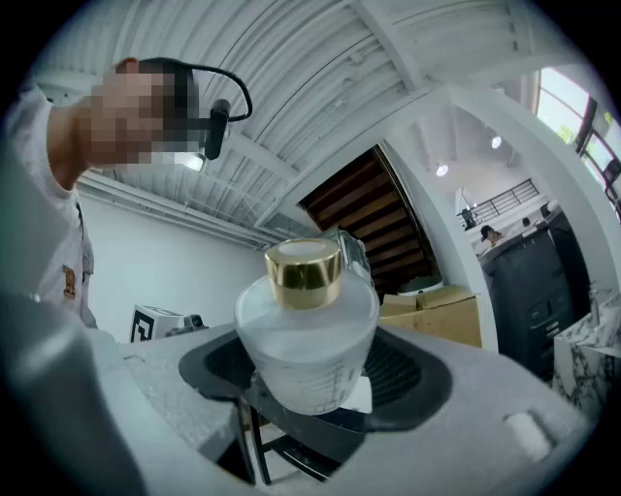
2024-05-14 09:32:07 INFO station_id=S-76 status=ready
[request] Can you measure the surface at <429, 201> to the bottle at <306, 335>?
[reply] ~127 centimetres
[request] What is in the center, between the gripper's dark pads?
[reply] A frosted bottle with a gold cap
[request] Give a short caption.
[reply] Fisheye view of a bright white room
[request] What's the depth to the bottle at <306, 335>?
[reply] ~6 centimetres
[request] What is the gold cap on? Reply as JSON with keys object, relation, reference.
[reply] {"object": "gold cap", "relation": "on", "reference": "frosted bottle"}
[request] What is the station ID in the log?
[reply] S-76
[request] What's the depth of the surface at <429, 201> in this frame?
[reply] ~90 centimetres
